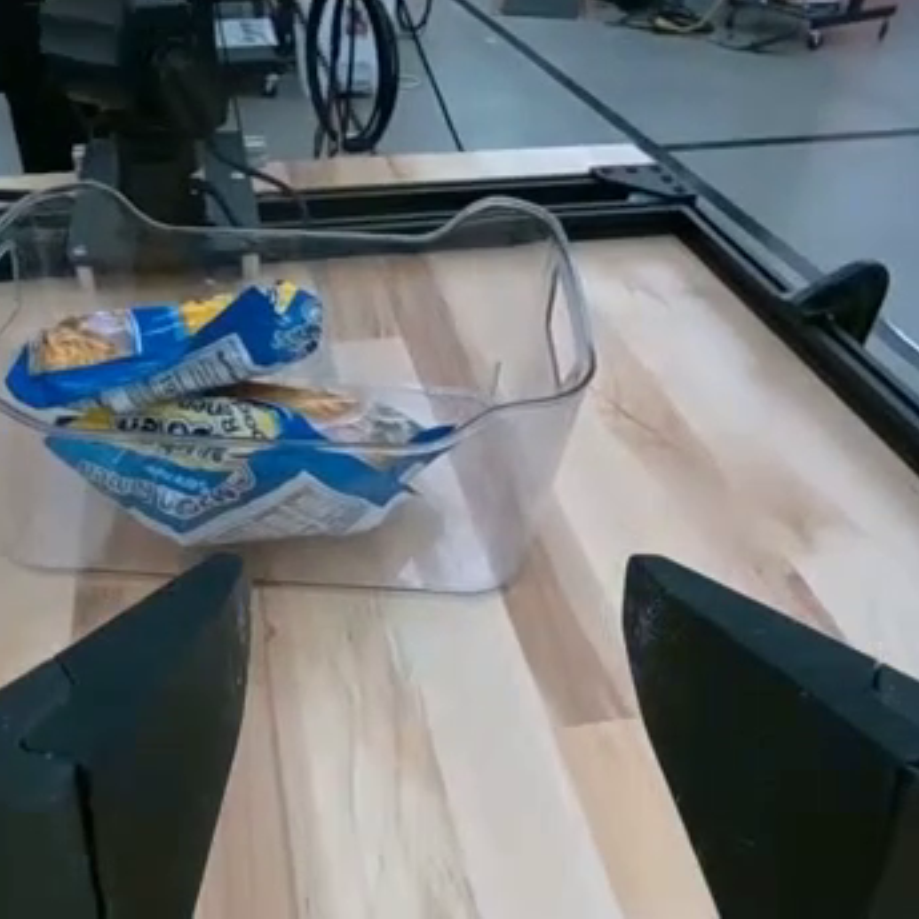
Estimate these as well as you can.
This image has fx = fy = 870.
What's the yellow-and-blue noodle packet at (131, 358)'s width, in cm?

I'd put it at 3.9 centimeters.

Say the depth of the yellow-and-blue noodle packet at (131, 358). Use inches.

13.7 inches from the camera.

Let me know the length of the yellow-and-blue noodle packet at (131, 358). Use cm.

That's around 12.9 centimeters.

